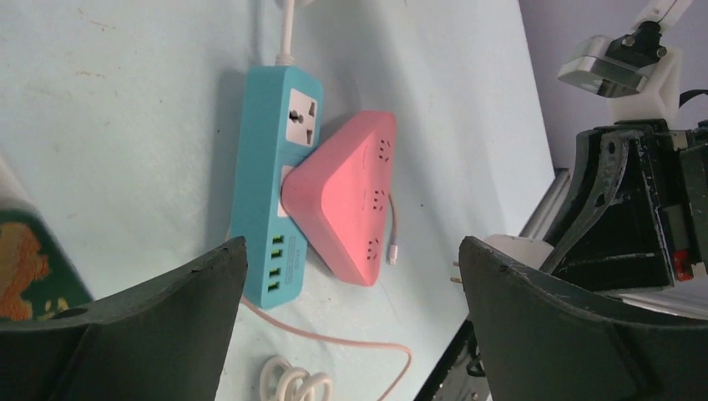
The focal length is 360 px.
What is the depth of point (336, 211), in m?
0.23
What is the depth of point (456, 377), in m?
0.47
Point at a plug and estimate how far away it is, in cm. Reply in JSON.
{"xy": [279, 139], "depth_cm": 22.3}
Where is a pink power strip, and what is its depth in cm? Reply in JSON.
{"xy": [337, 185], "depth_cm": 23.4}
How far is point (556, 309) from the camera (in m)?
0.08
